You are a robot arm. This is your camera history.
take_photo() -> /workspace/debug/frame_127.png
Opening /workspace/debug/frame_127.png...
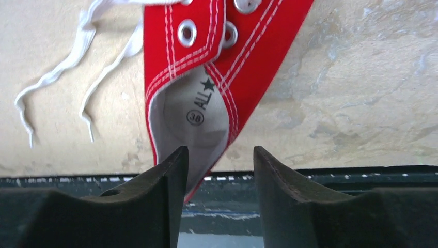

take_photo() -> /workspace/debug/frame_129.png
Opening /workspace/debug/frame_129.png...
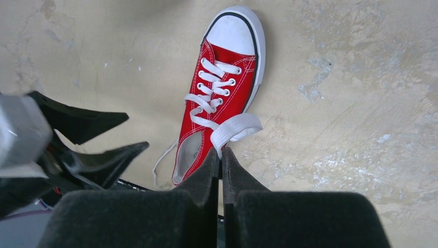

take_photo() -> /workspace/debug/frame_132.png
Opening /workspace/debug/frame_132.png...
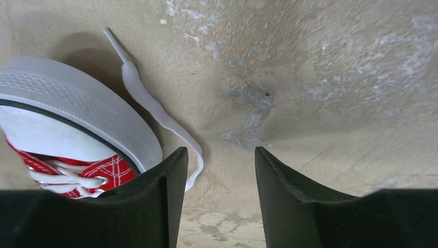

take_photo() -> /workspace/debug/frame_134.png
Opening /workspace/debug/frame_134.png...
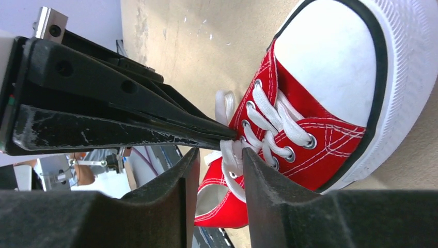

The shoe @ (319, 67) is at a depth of 10.1cm.
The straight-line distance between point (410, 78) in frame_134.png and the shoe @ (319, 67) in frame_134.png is 3.3cm.
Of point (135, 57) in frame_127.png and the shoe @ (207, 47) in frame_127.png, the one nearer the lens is the shoe @ (207, 47) in frame_127.png.
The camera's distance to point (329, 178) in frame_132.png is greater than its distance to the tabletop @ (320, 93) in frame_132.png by 4.8cm.
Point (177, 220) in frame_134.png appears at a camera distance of 6.7cm.
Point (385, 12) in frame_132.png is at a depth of 9.3cm.
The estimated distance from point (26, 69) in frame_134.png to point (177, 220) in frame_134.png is 10.5cm.
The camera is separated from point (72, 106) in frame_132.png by 10.7cm.
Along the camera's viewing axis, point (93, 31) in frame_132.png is 11.9cm out.
